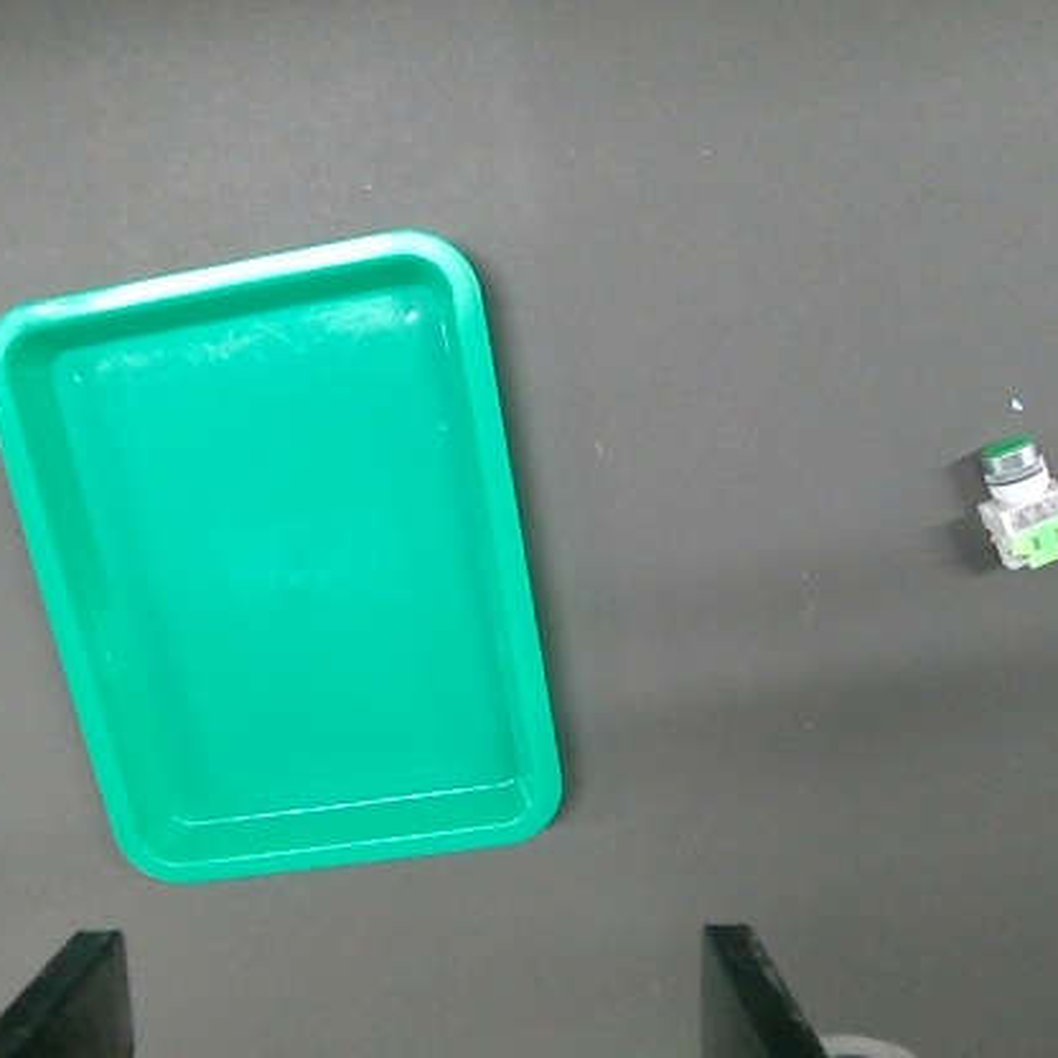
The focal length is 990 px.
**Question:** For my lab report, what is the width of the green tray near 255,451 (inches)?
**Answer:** about 10.3 inches

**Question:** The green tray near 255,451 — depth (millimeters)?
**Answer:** about 537 millimeters

